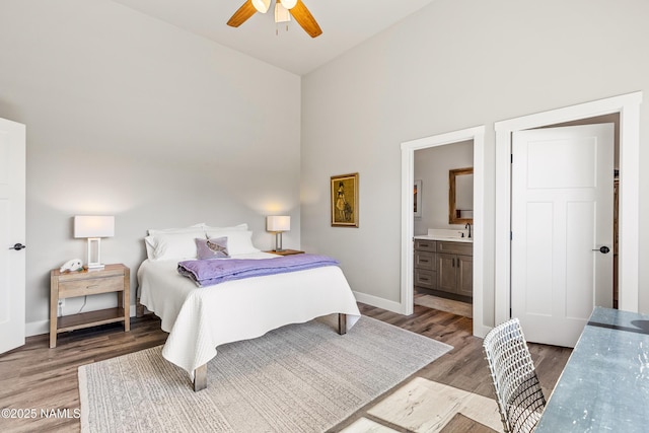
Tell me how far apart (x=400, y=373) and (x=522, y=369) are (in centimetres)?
124

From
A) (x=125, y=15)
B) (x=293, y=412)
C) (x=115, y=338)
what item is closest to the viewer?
(x=293, y=412)

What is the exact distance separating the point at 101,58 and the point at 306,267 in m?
3.36

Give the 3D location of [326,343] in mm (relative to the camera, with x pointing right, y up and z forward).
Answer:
(15, -1226, 2996)

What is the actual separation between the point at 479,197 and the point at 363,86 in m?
2.28

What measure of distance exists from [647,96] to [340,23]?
3.16m

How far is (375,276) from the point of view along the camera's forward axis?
4270 mm

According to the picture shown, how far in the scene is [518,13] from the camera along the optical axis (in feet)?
9.50

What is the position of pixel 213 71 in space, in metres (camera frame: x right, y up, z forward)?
(-1.59, 2.08, 4.45)

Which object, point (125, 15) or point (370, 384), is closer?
point (370, 384)

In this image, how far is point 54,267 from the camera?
3.29m

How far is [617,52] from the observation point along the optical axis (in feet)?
7.88

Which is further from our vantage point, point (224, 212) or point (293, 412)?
point (224, 212)

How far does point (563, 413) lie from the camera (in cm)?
82

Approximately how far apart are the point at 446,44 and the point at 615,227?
2.67 meters

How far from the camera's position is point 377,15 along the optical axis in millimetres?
3801

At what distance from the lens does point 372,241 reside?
14.1 feet

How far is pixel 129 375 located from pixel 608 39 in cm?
456

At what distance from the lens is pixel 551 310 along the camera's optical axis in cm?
291

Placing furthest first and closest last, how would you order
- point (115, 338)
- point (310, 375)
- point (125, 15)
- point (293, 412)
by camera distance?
point (125, 15) → point (115, 338) → point (310, 375) → point (293, 412)

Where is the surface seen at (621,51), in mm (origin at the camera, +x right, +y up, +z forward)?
(2285, 1274, 2387)

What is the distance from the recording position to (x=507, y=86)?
117 inches

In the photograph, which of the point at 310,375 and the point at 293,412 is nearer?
the point at 293,412
